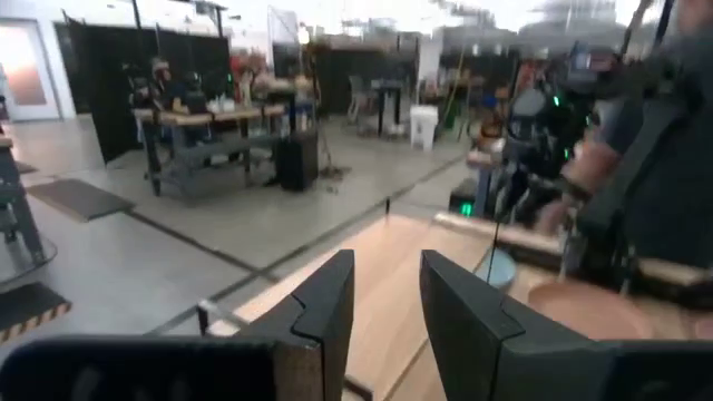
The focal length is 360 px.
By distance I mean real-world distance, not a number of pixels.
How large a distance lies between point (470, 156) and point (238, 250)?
1798 millimetres

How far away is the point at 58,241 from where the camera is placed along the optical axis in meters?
2.750

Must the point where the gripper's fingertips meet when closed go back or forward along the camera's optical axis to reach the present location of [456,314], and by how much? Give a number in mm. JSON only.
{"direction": "back", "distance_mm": 33}

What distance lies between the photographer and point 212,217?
325.8 centimetres

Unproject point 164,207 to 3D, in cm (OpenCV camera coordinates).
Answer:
(-187.4, 3.7, 345.6)

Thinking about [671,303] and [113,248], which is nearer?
[671,303]

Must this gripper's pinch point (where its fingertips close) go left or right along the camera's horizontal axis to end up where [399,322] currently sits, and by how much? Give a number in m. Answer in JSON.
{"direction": "right", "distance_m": 0.034}

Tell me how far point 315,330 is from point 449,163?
529.6cm

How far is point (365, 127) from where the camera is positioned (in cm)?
630.7

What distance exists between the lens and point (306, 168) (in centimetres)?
393.2

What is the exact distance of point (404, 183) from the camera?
4290 mm

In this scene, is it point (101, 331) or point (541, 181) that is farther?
point (101, 331)

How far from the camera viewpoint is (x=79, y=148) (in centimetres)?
494.2

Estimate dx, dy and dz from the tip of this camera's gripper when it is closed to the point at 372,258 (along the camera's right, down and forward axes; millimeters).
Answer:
(10, 61, 416)

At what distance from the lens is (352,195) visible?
12.711 feet

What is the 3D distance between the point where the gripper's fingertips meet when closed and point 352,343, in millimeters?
279

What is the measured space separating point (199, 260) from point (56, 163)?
334.4cm

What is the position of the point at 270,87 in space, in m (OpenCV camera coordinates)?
(-1.008, -1.323, 4.088)

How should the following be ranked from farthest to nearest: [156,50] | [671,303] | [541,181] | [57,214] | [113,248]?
1. [156,50]
2. [57,214]
3. [113,248]
4. [671,303]
5. [541,181]

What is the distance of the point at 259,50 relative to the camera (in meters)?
5.083

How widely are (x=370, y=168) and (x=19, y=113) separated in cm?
494.3

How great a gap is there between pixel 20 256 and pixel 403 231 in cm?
309.3

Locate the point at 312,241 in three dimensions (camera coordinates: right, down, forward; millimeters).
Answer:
(-367, 295, 2864)

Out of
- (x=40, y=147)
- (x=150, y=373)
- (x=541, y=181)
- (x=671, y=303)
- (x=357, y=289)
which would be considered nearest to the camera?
(x=150, y=373)

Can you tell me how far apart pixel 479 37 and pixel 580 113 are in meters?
5.495

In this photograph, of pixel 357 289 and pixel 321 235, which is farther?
pixel 321 235

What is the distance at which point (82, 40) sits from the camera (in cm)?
390.3
